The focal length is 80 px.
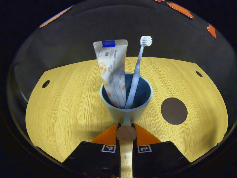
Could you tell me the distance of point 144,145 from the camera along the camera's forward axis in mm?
63

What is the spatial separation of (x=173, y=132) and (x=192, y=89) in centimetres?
24.8

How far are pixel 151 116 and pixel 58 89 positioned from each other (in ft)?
1.313

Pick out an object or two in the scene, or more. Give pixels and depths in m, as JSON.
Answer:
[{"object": "pale wood-grain table", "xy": [66, 104], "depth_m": 0.240}]

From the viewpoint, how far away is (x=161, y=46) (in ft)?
1.040

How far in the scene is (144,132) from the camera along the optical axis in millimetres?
94

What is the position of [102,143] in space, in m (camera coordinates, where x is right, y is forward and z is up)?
(-0.020, 0.069, -0.071)

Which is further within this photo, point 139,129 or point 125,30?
point 125,30

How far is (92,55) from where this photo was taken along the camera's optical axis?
1.227ft

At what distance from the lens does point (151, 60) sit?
1.238ft

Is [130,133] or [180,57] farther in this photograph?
[180,57]

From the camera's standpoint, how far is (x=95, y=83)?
0.295 metres

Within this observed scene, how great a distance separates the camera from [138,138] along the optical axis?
0.260 feet

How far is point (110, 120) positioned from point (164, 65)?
0.398 m

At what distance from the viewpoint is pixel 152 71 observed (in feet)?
1.067

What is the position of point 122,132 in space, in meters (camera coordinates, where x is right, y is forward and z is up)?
(0.004, 0.090, -0.065)

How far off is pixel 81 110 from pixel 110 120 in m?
0.101

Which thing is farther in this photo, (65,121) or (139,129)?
(65,121)
